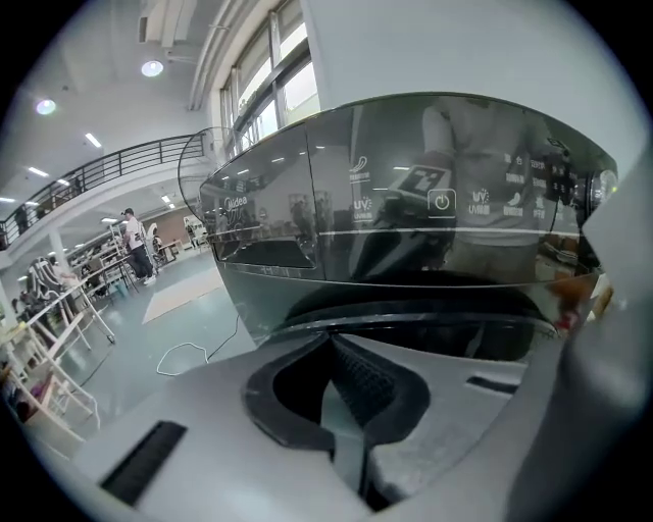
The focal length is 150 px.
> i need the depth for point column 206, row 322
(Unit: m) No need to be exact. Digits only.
1.1
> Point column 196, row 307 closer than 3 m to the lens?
Yep
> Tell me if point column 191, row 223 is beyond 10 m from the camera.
Nope
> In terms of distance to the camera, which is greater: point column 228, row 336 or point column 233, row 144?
point column 233, row 144
